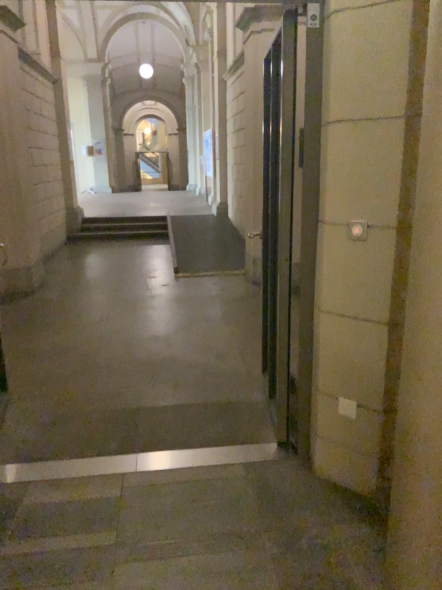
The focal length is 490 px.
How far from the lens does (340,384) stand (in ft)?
7.29

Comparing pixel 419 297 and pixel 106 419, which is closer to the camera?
pixel 419 297

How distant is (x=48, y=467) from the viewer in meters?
2.47

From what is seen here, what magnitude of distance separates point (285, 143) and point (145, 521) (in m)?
1.79

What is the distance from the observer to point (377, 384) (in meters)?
2.09

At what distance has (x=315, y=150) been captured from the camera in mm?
2092

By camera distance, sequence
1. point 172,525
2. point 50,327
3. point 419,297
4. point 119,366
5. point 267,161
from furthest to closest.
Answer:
point 50,327, point 119,366, point 267,161, point 172,525, point 419,297

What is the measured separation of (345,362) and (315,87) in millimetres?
1184

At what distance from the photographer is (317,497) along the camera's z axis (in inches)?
88.0

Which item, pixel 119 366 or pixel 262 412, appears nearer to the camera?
pixel 262 412

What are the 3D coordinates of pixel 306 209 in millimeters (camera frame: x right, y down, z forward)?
(385, -352, 2195)

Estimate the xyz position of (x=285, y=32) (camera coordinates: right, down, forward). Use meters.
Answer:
(0.29, -1.13, 2.17)

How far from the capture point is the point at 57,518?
2.14 m

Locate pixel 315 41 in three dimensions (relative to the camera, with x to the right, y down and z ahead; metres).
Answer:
(0.39, -1.02, 2.03)

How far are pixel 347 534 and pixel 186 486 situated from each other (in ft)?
2.47

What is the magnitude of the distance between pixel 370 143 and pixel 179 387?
2123 millimetres

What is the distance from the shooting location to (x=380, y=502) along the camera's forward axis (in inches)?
84.4

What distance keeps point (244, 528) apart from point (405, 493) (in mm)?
761

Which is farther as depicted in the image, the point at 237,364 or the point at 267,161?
the point at 237,364

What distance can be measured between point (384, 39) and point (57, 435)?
2.52 meters

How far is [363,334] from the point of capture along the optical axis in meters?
2.10

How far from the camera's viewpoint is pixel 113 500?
2242 mm

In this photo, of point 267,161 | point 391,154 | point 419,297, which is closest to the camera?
point 419,297
